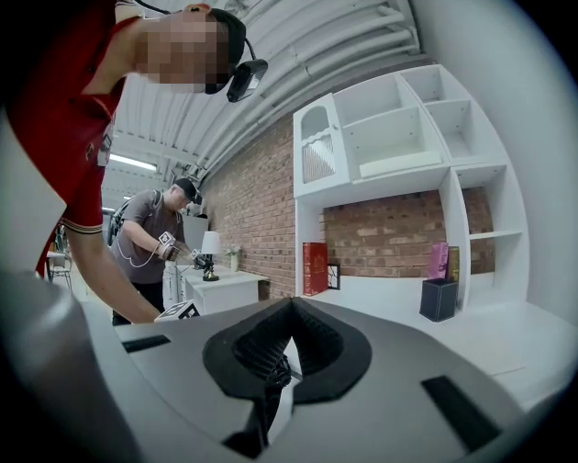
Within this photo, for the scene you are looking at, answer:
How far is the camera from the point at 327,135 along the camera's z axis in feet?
2.046

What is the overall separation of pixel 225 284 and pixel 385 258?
3.542ft

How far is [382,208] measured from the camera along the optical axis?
0.713m

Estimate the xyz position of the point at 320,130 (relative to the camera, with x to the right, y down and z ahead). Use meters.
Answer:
(0.176, -0.564, 0.663)

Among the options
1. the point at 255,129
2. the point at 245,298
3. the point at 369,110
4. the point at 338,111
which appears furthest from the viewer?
the point at 255,129

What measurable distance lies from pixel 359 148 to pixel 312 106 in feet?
1.362

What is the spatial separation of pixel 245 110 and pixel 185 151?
1.922 meters

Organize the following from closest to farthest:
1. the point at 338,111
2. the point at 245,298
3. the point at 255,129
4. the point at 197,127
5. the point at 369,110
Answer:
the point at 338,111 < the point at 369,110 < the point at 245,298 < the point at 255,129 < the point at 197,127

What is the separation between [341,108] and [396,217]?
2.496 feet

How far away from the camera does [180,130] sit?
1.764 m

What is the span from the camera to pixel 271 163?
1.429m

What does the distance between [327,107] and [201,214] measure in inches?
106.56

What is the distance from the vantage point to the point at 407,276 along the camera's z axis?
589 mm

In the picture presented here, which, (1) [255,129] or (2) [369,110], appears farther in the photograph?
(1) [255,129]

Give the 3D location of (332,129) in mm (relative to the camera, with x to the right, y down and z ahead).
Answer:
(225, -532, 602)

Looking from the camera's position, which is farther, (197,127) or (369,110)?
(197,127)

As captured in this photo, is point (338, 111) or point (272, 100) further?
point (272, 100)

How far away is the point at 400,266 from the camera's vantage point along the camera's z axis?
2.041 feet

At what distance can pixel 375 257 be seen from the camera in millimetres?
716

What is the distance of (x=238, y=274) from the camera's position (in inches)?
53.38

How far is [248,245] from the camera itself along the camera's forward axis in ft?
5.051

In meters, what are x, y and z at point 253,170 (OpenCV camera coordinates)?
(-0.449, -0.769, 1.638)

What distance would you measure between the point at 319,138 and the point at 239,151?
1844 mm
